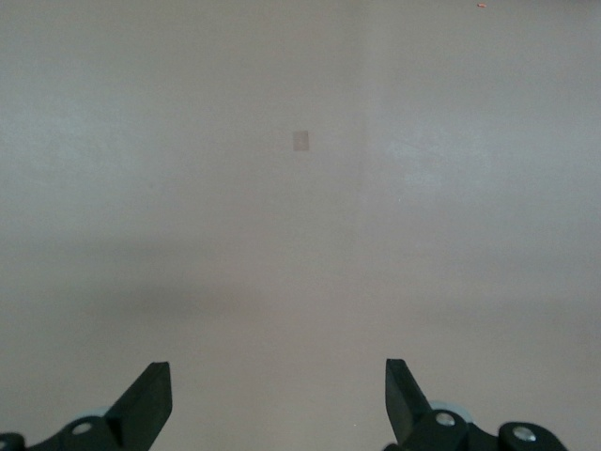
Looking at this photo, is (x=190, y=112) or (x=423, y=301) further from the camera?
(x=423, y=301)

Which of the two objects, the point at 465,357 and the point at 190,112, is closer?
the point at 190,112

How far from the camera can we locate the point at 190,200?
0.55m

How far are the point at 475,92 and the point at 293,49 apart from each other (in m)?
0.29

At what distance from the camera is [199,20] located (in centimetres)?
52.7

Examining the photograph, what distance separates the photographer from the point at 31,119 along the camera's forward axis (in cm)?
53.1

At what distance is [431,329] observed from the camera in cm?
59.4

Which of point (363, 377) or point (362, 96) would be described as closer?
point (362, 96)

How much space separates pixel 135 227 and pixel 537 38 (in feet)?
2.23

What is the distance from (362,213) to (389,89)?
192 millimetres

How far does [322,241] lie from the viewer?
22.44 inches

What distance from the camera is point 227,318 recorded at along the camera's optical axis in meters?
0.58

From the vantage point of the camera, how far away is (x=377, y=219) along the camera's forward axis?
57.1cm

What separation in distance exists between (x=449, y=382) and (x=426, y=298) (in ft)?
0.50

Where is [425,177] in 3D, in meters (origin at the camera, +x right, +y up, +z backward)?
(0.191, 0.082, -0.567)

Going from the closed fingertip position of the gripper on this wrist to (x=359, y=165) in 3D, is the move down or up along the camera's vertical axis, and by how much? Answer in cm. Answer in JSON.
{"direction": "up", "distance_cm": 16.0}

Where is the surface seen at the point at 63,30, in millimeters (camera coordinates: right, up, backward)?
(-346, 287, -520)

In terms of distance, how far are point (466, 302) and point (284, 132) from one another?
1.307 ft

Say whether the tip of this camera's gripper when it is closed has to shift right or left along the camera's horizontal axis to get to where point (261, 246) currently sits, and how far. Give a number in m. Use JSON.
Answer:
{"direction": "left", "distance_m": 0.055}

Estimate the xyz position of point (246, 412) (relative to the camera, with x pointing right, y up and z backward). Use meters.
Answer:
(-0.093, -0.301, -0.594)

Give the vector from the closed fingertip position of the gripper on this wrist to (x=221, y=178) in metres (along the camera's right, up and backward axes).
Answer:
(-0.115, 0.140, -0.388)

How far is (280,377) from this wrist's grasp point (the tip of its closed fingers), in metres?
0.46

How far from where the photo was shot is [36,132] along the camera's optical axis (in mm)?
533

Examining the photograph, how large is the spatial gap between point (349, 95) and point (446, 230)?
0.26m

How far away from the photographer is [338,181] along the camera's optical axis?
0.56 meters
